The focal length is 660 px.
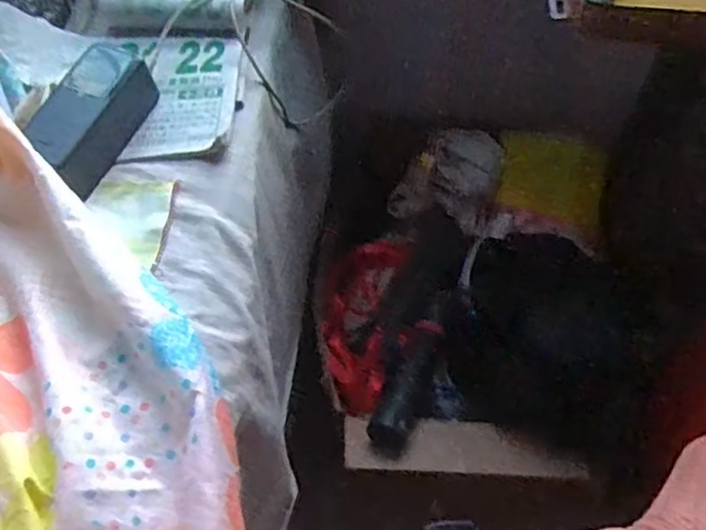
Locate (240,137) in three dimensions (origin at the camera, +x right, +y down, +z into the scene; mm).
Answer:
(-96, -108, 561)

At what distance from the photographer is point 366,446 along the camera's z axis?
2.381ft

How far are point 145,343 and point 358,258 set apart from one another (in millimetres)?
453

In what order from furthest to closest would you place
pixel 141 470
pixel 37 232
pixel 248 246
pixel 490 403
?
pixel 490 403 → pixel 248 246 → pixel 37 232 → pixel 141 470

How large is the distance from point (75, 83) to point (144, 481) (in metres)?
0.326

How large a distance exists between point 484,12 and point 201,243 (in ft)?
1.668

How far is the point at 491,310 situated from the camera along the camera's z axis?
0.833m

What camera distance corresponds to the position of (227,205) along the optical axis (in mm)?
532

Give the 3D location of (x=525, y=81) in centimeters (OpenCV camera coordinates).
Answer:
(21.6, -22.9, 82.8)

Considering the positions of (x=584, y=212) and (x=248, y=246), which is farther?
(x=584, y=212)

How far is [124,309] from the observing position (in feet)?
1.475

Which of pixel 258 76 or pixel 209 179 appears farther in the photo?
pixel 258 76

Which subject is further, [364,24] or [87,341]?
[364,24]

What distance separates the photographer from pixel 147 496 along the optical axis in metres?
0.411

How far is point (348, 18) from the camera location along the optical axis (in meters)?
0.818

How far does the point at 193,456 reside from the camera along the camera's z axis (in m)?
0.418

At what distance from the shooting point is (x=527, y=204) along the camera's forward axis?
2.763 ft

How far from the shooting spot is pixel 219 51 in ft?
2.016

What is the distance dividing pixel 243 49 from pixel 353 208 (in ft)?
1.002

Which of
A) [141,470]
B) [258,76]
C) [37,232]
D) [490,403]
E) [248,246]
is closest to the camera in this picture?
[141,470]

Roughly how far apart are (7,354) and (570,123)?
661mm

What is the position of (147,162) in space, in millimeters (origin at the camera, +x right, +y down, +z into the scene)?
(-174, -87, 562)

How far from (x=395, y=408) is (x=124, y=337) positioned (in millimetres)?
374
